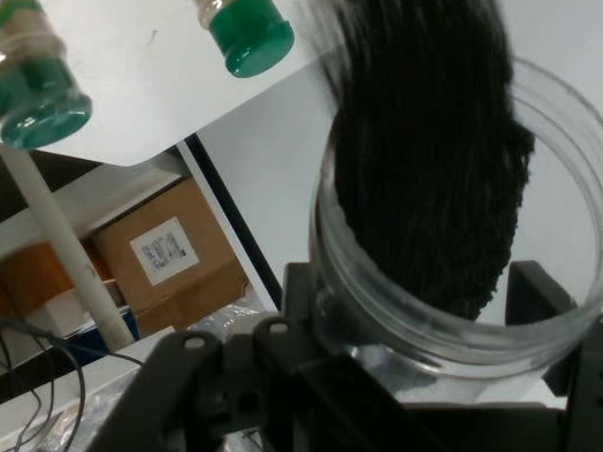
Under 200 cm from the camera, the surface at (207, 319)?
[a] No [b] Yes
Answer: b
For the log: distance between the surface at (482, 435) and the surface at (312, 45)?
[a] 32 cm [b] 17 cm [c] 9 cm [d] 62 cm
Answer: d
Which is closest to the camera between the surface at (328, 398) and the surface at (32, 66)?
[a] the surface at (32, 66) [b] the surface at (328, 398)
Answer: b
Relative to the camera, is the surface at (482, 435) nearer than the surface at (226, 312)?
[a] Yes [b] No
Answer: a
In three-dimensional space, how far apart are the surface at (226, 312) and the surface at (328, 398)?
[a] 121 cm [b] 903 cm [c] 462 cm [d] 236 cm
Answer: a
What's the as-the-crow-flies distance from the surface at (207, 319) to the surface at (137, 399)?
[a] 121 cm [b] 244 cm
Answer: a
